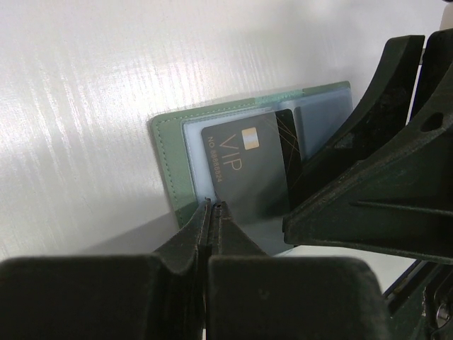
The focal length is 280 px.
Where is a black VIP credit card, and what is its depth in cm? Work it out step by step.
Location: (252, 151)
Edges: (245, 118), (268, 219)
Apparent size = √((268 - 245)² + (219 - 118)²) = 104 px
Actual size ≈ 6.0 cm
Distance from the camera = focal length × actual size / apparent size = 280 × 6.0 / 104 = 16.2 cm
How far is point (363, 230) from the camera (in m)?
0.13
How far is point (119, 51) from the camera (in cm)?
12.8
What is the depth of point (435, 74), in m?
0.14
